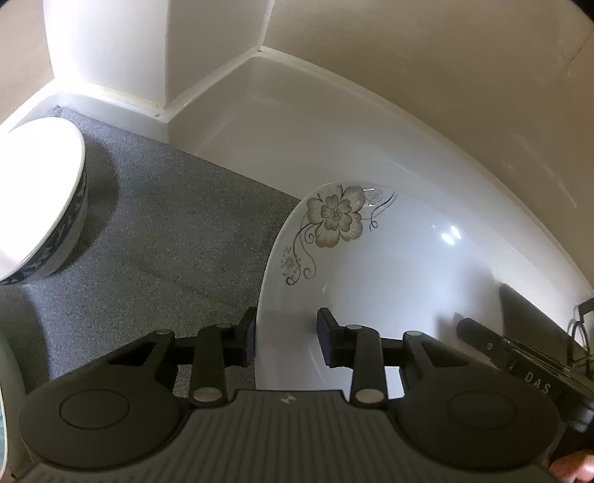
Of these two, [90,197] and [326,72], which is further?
[326,72]

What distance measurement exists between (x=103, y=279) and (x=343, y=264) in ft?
0.538

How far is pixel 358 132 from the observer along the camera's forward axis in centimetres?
27.4

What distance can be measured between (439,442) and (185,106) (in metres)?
0.234

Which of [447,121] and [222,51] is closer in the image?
[222,51]

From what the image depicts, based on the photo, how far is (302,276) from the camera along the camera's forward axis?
16.0cm

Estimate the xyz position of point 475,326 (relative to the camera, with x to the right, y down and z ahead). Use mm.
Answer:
(140, 60, 170)

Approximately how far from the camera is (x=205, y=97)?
0.201 meters

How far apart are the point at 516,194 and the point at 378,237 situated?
245mm

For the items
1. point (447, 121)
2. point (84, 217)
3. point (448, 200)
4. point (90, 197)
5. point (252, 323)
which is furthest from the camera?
point (448, 200)

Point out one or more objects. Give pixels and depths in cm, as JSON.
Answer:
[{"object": "grey mat", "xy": [167, 230], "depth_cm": 18.0}, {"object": "white flower-printed ceramic plate", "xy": [390, 268], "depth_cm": 19.0}]

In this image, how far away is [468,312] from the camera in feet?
0.622

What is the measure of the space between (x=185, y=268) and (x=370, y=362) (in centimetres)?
13.8

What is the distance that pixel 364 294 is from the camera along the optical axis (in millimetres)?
180

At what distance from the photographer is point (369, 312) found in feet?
0.583

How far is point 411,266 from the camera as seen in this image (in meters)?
0.195

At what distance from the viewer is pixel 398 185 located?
0.267 m

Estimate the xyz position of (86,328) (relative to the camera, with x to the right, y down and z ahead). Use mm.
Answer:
(-135, 53, 140)
